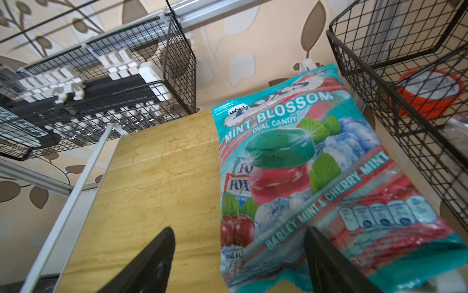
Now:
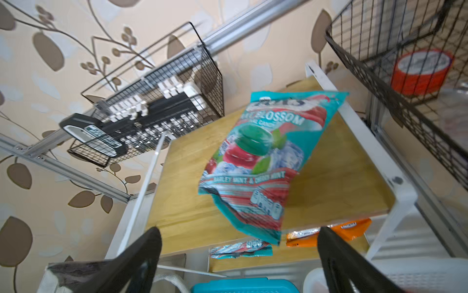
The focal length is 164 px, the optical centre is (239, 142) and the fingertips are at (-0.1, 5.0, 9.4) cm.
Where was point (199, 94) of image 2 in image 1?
[160, 81]
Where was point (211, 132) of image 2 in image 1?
[176, 133]
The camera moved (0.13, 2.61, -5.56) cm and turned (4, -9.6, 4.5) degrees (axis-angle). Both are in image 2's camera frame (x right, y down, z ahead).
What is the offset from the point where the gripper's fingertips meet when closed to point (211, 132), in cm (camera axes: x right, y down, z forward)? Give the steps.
Match in image 1: (176, 133)
Lens distortion: small
With the camera's turn undone = (176, 133) rotated by (-4, 9.6, -4.5) degrees = (206, 148)
Parallax in y = 148 - 132 = 16 px
Pixels from centre = 148 - 142 = 6 px
Depth = (focal length * move down - pixels from centre * move ahead) / parallax = (164 * 2.61 - 6 * (-5.56)) / 16 = (428.04 - (-33.36)) / 16 = 461.4 / 16 = 28.8 cm
Right of the camera: about -4.9 cm
Down from the camera: about -1.5 cm
Offset = (right, down, depth) - fingertips = (-4.9, -1.5, 28.8) - (-0.1, 5.0, 9.4) = (-4.8, -6.5, 19.4) cm
Between the fingers? no
